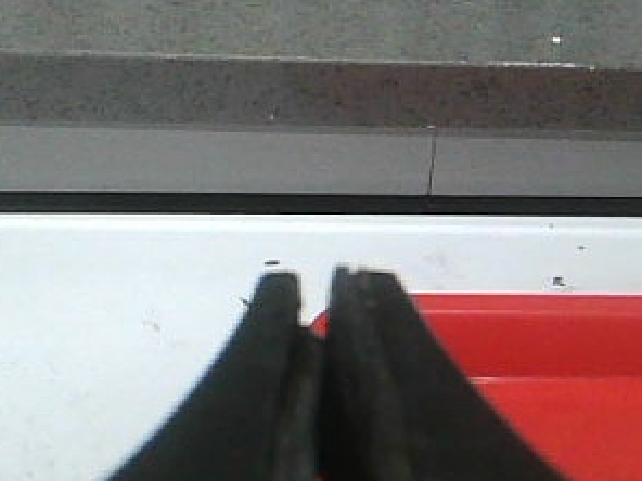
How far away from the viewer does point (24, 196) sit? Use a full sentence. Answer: Relative to the camera, point (24, 196) sits at a depth of 23.1 inches.
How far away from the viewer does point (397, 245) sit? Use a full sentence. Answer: Relative to the camera, point (397, 245) sits at a depth of 22.4 inches.
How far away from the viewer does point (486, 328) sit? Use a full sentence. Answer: Relative to the camera, point (486, 328) sits at a depth of 18.8 inches.
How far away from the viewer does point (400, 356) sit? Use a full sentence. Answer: Relative to the camera, point (400, 356) sits at a depth of 4.0 inches.
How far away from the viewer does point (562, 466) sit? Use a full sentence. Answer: Relative to the camera, point (562, 466) sits at a depth of 17.5 inches.
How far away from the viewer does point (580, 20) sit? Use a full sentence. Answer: Relative to the camera, point (580, 20) sits at a depth of 23.4 inches.
